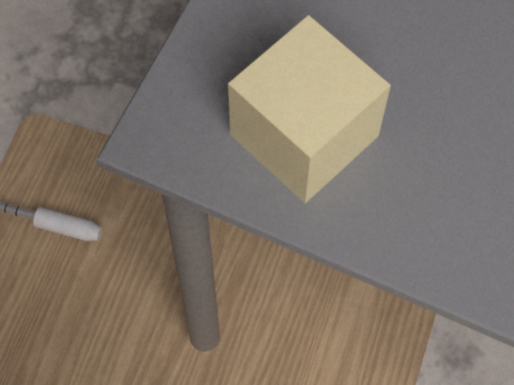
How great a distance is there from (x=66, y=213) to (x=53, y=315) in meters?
0.064

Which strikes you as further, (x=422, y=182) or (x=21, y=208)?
(x=21, y=208)

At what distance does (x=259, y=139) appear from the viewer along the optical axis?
390 millimetres

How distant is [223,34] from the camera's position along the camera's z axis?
42.9 centimetres

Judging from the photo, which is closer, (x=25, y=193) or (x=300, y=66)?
(x=300, y=66)

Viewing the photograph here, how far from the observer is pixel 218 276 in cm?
67.5

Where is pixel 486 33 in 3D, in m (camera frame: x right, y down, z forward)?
(0.090, -0.063, 0.430)

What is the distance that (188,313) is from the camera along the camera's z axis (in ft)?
1.942

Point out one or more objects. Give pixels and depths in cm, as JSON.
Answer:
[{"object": "block", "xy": [307, 107], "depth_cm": 37.2}]

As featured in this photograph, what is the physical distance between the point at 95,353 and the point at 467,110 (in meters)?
0.324

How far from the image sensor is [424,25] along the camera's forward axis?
16.97 inches

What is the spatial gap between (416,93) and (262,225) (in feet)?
0.265

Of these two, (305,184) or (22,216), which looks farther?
(22,216)

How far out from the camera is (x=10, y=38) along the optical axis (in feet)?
2.442

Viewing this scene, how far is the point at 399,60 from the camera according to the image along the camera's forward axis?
1.393ft

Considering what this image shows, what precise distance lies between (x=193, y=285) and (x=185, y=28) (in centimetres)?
15.8

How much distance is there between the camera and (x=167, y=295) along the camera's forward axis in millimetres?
670

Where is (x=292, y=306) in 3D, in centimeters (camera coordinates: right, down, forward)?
(2.2, 7.0, 66.7)
